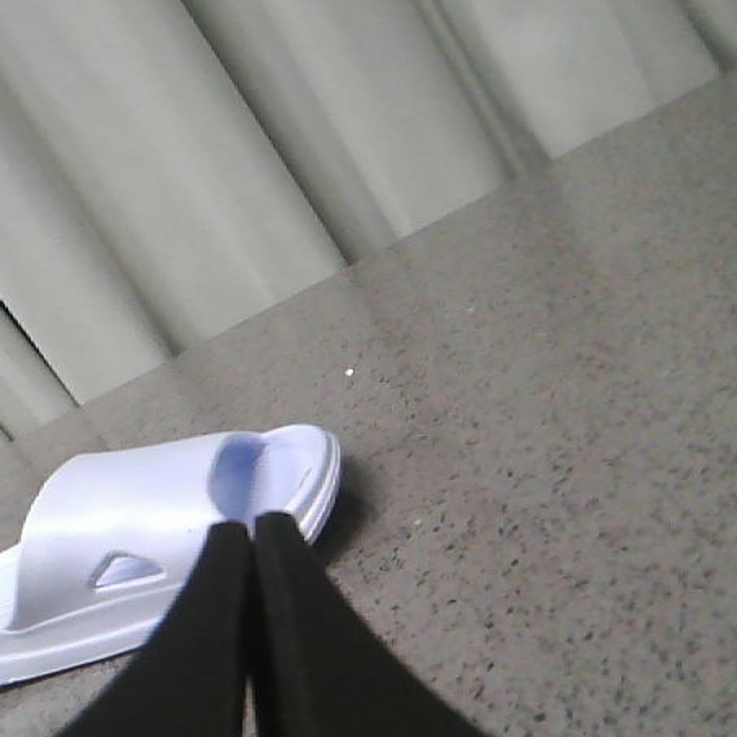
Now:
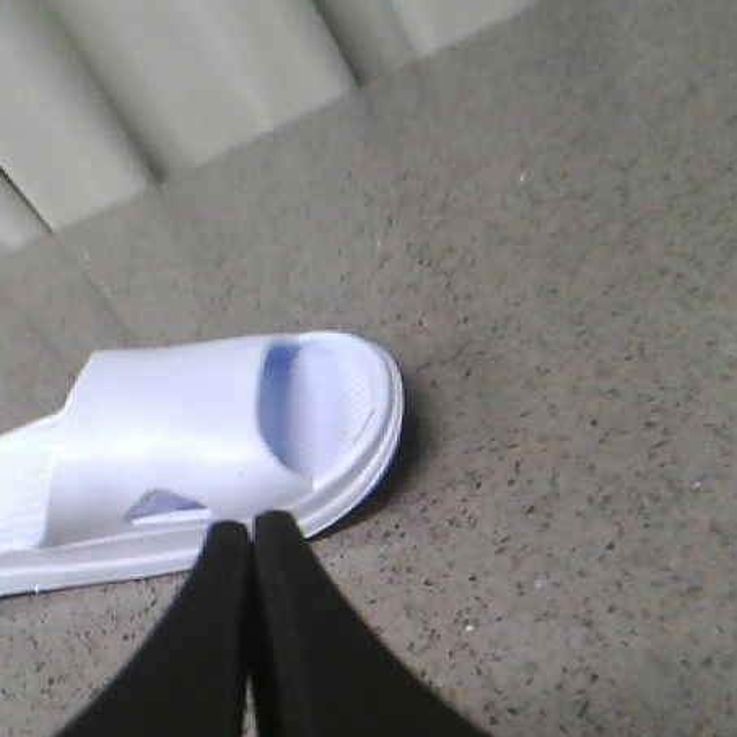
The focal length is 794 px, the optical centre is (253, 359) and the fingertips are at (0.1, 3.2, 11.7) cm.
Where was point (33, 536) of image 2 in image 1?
[6, 619]
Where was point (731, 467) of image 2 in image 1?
[620, 487]
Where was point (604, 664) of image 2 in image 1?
[499, 654]
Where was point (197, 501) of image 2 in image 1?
[153, 563]
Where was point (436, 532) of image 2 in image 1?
[368, 578]
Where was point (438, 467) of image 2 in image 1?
[376, 528]
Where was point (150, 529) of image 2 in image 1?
[112, 598]
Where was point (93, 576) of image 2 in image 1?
[61, 661]
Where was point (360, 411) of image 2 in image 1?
[302, 474]
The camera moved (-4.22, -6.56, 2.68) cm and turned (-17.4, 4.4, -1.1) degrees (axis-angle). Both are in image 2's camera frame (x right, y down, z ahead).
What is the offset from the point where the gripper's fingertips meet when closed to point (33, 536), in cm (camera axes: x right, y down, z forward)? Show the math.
Same point in image 1: (6, 619)
Lens distortion: small
Corrected for the turn = (6, 619) rotated by (17.4, -4.4, 1.1) degrees = (-51, 367)
Disparity in y = 367 - 536 = -169 px
Pixels from centre = 367 - 359 = 8 px
Depth = (focal length · move down - pixels from centre · move ahead) / disparity = (794 · (-6.56) - 8 · 2.68) / (-169) = (-5208.64 - 21.44) / (-169) = -5230.08 / (-169) = 30.9 cm
Right of the camera = (x - centre x) · depth / focal length = (33 - 253) · 30.9 / 794 = -8.6 cm
Down from the camera = (y - centre y) · depth / focal length = (536 - 359) · 30.9 / 794 = 6.9 cm
Offset = (right, down, depth) - fingertips = (-8.6, 6.9, 30.9) - (0.1, 3.2, 11.7) = (-8.7, 3.7, 19.2) cm
Between the fingers? no
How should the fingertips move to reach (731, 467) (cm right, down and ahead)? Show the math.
Same point in image 1: (620, 487)
Lens distortion: small
Corrected for the turn = (620, 487) rotated by (17.4, -4.4, 1.1) degrees = (547, 250)
Disparity in y = 250 - 467 = -217 px
Pixels from centre = 250 - 359 = -109 px
Depth = (focal length · move down - pixels from centre · move ahead) / disparity = (794 · (-6.56) - (-109) · 2.68) / (-217) = (-5208.64 - (-292.12)) / (-217) = -4916.52 / (-217) = 22.7 cm
Right of the camera ≈ 13.5 cm
Down from the camera ≈ 3.1 cm
Offset = (right, down, depth) - fingertips = (13.5, 3.1, 22.7) - (0.1, 3.2, 11.7) = (13.4, -0.1, 11.0) cm
Between the fingers? no
